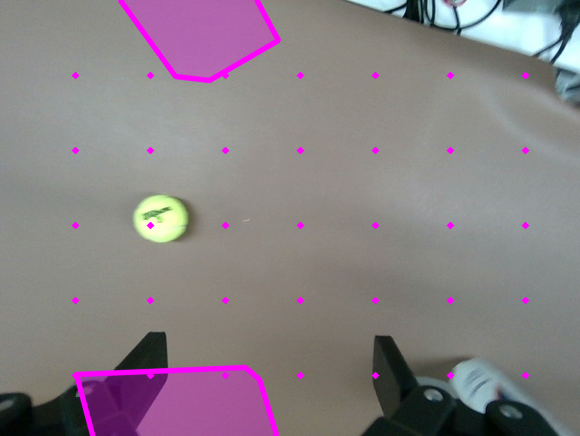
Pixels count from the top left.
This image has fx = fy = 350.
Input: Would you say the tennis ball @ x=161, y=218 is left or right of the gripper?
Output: left
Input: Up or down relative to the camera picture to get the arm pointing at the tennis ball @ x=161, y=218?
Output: up
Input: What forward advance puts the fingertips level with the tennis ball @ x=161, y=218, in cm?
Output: 32.6 centimeters
